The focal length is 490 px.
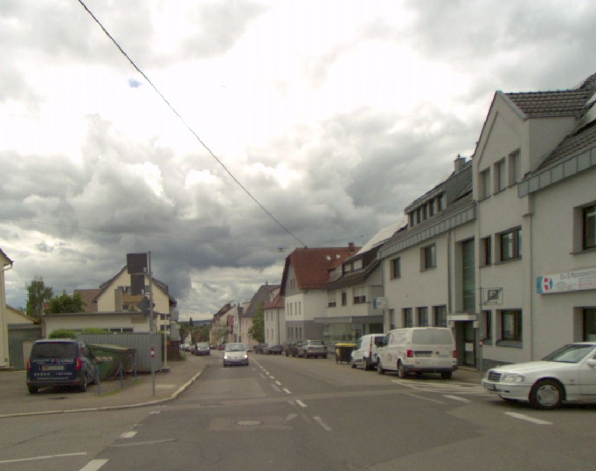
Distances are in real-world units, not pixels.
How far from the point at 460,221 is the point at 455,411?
49.0 ft

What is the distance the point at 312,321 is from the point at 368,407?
164ft

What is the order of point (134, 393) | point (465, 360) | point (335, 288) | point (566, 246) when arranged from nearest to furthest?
point (134, 393)
point (566, 246)
point (465, 360)
point (335, 288)

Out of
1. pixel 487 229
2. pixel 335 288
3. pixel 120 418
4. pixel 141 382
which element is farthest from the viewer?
pixel 335 288

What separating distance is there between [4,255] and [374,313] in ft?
91.2

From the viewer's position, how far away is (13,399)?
13428 millimetres

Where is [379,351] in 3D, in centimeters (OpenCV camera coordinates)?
(348, 514, 2188)

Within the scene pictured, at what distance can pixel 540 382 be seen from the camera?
1048 centimetres

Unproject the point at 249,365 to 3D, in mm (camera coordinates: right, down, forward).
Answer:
(-3002, 7823, 28871)

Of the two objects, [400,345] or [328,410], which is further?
[400,345]

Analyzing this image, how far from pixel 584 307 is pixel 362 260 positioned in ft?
92.9

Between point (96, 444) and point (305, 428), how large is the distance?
3.61 metres

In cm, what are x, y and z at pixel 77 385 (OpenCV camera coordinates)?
(-693, 458, 1398)

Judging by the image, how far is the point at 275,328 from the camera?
77307mm

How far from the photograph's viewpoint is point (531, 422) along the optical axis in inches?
349

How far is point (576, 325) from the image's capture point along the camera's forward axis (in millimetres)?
16293

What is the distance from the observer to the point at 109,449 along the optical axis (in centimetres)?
704

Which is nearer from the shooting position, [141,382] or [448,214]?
[141,382]

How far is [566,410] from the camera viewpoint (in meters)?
10.5

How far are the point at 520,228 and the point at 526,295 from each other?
108 inches

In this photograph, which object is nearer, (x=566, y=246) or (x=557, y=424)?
(x=557, y=424)

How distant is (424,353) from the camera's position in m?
18.2

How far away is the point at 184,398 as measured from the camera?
557 inches
